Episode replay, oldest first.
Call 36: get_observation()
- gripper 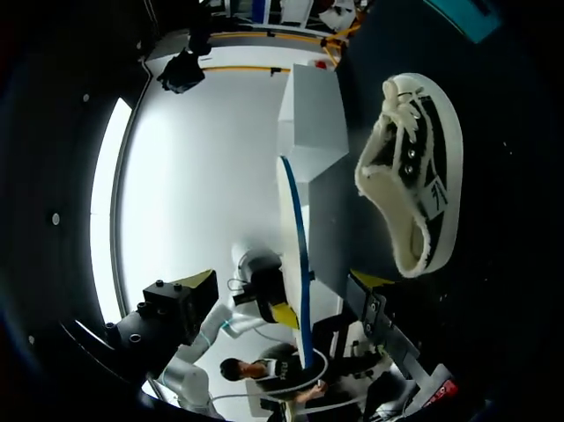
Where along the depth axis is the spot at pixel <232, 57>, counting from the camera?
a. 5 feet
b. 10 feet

a

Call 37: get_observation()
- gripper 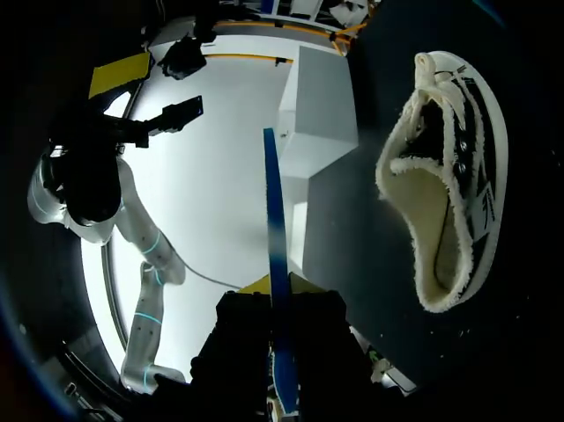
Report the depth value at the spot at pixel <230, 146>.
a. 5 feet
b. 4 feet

a

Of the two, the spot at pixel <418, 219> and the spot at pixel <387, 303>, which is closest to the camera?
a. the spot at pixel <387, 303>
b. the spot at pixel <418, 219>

b

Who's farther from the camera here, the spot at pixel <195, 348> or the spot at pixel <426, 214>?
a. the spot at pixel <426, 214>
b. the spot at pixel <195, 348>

b

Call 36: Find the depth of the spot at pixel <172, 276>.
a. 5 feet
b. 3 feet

a

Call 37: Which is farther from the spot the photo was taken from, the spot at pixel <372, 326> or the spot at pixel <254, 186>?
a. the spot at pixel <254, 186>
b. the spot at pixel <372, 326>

a

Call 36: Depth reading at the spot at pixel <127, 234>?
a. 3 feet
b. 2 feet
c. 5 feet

c

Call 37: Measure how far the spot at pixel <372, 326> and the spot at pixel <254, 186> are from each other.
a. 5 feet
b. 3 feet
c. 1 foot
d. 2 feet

a

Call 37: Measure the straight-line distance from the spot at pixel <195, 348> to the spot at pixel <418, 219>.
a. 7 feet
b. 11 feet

a

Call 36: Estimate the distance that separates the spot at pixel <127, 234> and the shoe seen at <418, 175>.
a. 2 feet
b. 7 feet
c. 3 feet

b

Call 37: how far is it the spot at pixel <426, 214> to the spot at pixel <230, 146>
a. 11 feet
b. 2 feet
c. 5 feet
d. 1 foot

c

